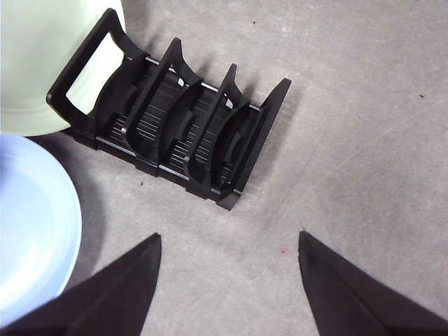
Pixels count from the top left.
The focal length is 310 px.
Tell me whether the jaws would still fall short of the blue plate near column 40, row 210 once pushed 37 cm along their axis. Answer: No.
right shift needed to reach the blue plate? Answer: No.
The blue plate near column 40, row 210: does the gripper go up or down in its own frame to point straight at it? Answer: Down.
